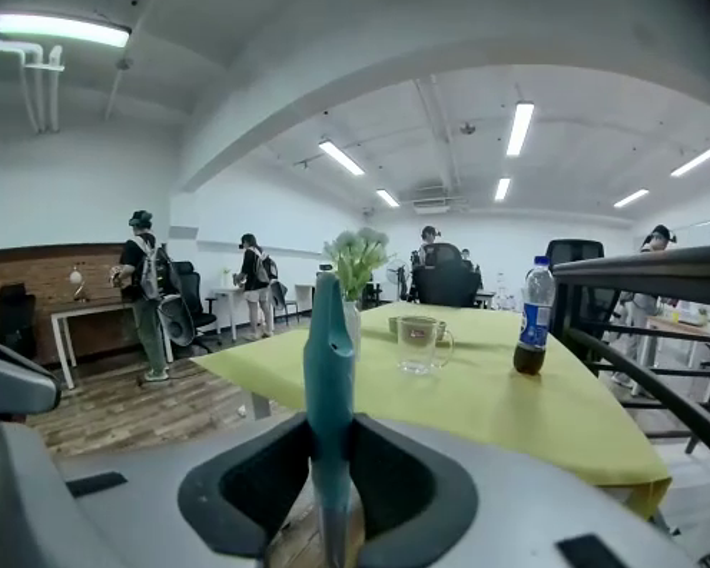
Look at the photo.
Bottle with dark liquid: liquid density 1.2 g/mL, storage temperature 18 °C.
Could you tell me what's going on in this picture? A gripper holds a teal object in front of a table with a yellow-green cloth, while several people wearing headgear stand around a bright office-like room.
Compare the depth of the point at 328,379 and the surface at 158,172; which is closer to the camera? point at 328,379
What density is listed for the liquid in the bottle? The listed density is 1.2 g/mL.
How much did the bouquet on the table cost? I can't tell the price of the flowers from the photo.
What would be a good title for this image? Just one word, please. Workspace
